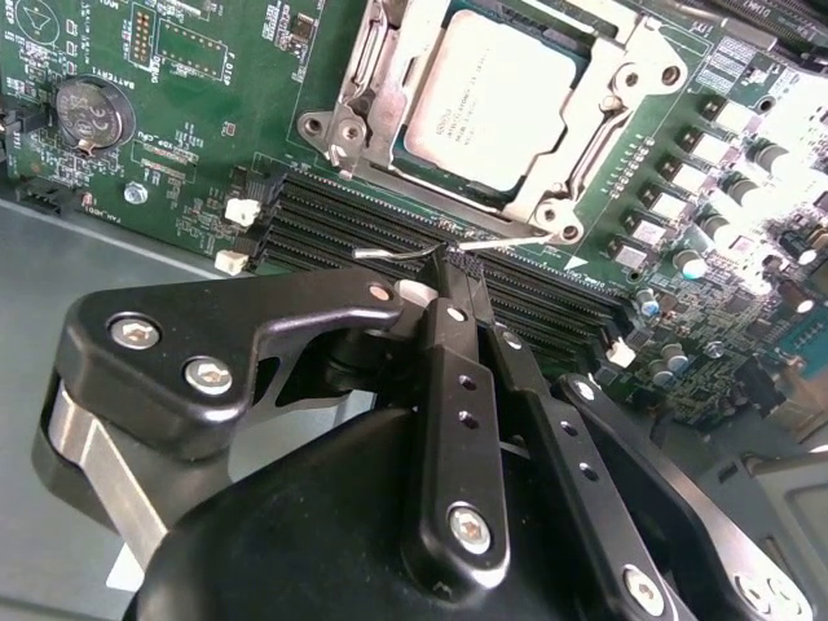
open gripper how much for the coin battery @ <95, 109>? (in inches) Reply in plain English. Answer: To grasp the coin battery @ <95, 109>, the gripper must open about 1.0 in.
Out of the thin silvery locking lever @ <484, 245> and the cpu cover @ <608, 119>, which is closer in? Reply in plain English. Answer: In the depth comparison of the thin silvery locking lever @ <484, 245> and the cpu cover @ <608, 119>, the closer one is the cpu cover.
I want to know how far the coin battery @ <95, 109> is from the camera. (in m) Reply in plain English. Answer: The coin battery @ <95, 109> sits 0.158 m from the camera.
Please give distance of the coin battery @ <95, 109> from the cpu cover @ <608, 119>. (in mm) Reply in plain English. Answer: A string stretched from the coin battery @ <95, 109> to the cpu cover @ <608, 119> would measure 159 mm.
